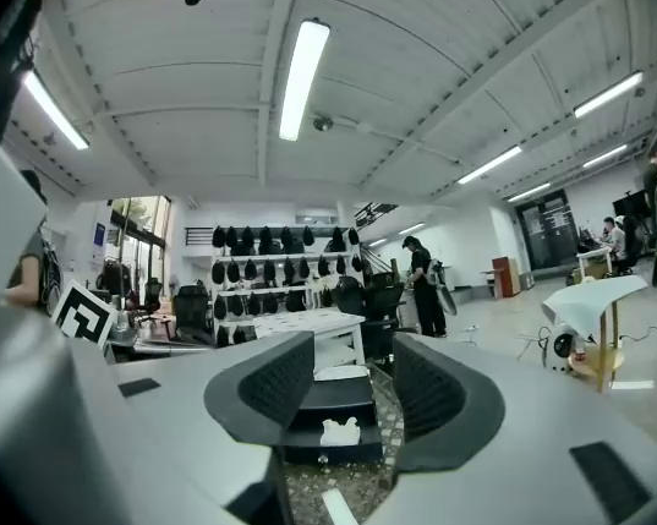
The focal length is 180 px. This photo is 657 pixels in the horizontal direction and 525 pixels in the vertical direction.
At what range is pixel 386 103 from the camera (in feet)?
5.315

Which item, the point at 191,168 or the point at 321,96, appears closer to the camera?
the point at 321,96

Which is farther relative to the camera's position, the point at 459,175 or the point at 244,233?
the point at 459,175

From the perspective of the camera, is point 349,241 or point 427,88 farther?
point 349,241

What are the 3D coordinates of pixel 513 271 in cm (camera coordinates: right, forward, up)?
(431.8, 319.3, -31.2)

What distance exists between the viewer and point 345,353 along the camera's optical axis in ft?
3.773

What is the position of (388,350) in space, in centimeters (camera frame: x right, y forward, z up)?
(49.3, 147.0, -75.8)

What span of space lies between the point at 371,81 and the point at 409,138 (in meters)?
0.945

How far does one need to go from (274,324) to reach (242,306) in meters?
1.243

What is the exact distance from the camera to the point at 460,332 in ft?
7.623

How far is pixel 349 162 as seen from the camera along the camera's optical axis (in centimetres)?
281.2

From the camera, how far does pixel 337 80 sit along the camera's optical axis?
1.341 metres

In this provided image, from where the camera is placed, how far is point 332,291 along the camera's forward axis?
5.693ft

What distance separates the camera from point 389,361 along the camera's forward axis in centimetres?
160.9

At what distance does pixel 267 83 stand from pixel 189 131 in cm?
134.3

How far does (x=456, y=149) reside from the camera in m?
2.343

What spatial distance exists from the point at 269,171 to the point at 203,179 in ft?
3.897

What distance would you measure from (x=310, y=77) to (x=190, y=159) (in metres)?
2.309

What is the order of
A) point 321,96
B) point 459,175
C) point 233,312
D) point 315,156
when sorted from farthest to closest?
point 459,175, point 315,156, point 233,312, point 321,96

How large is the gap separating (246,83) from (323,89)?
78.1 cm

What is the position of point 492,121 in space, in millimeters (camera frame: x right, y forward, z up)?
(2286, 1593, 1962)

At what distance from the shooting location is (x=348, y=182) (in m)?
3.505

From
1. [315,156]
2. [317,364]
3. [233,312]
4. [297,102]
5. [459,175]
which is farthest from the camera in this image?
[459,175]
